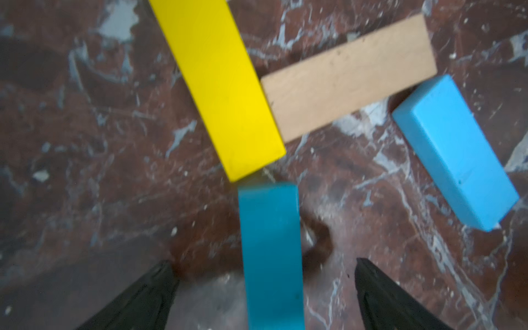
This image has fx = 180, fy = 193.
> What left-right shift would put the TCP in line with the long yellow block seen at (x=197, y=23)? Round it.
Left 3 centimeters
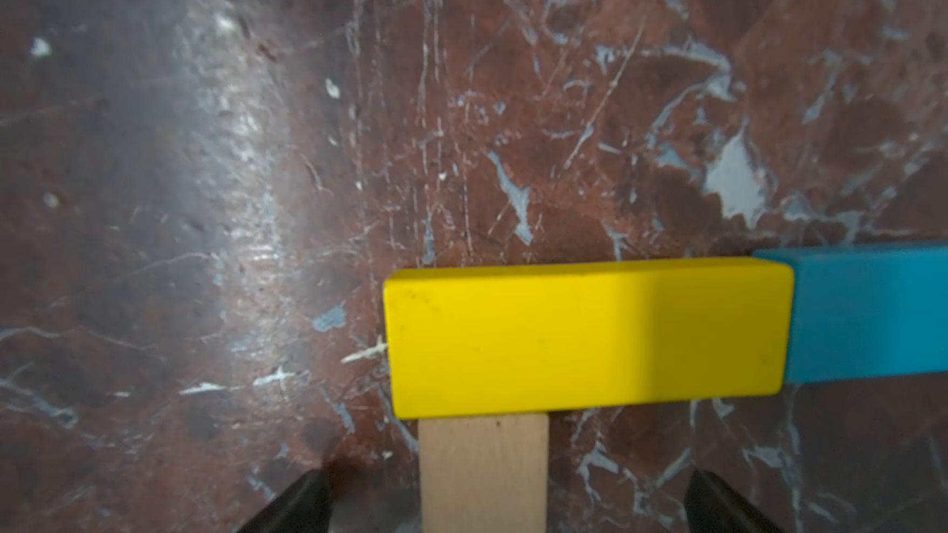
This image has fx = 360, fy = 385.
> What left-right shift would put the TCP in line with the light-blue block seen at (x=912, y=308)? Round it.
Right 10 centimeters
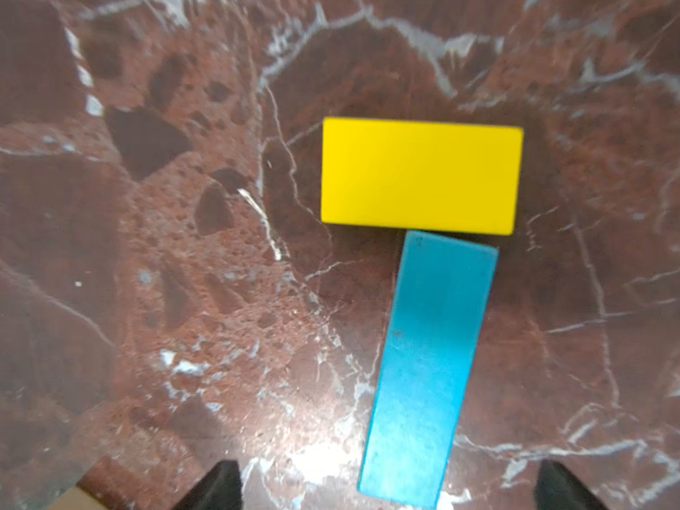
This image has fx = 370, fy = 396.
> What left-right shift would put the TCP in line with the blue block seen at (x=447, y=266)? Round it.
Right 2 centimeters
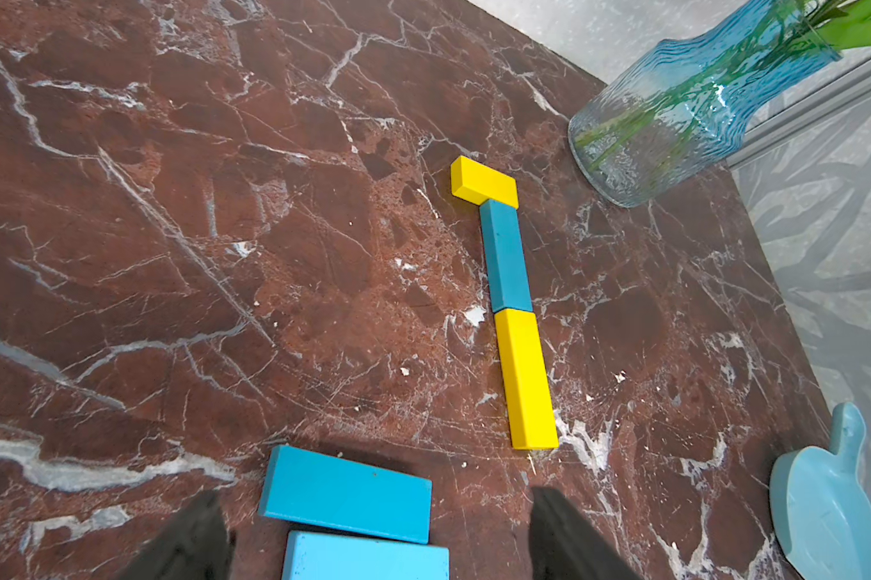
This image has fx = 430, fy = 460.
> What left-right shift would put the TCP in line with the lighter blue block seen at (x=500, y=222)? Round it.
Right 10 centimeters
